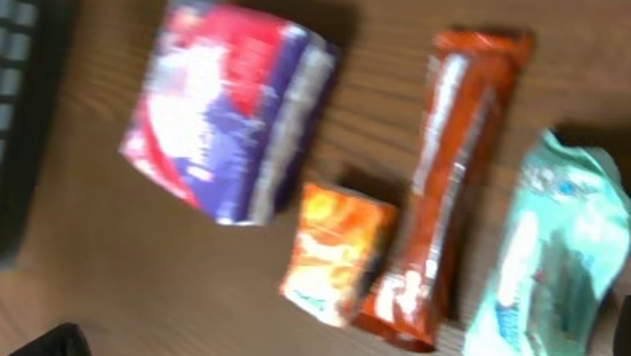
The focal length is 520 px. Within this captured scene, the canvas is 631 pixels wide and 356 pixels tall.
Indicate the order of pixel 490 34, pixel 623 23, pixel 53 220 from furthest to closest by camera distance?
pixel 53 220
pixel 490 34
pixel 623 23

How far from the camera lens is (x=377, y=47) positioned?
328 millimetres

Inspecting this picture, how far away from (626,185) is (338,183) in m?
0.165

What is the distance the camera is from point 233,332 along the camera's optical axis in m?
0.383

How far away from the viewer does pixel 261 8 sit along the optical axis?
395 mm

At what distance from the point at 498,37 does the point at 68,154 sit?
452 mm

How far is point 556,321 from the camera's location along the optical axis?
0.217 metres

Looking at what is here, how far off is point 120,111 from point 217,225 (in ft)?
0.573

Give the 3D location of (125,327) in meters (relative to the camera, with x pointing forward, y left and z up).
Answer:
(0.462, 0.165, -0.130)

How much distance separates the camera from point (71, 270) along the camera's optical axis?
525 millimetres

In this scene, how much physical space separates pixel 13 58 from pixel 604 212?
550mm

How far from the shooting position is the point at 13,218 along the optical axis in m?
0.575

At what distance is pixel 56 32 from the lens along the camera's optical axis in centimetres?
55.7

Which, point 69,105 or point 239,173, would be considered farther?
point 69,105

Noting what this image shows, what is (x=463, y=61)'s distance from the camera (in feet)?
0.889

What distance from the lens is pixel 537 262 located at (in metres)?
0.212

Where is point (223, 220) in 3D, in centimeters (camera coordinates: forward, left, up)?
(32.9, 5.7, -2.6)

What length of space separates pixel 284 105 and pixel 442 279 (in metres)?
0.139

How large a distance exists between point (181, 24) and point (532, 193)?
0.254 m

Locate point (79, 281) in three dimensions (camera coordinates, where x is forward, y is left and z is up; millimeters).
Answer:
(513, 228, -99)

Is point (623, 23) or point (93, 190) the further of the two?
point (93, 190)

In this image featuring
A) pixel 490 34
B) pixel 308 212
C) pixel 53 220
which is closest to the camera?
pixel 490 34

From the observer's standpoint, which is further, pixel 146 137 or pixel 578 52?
pixel 146 137
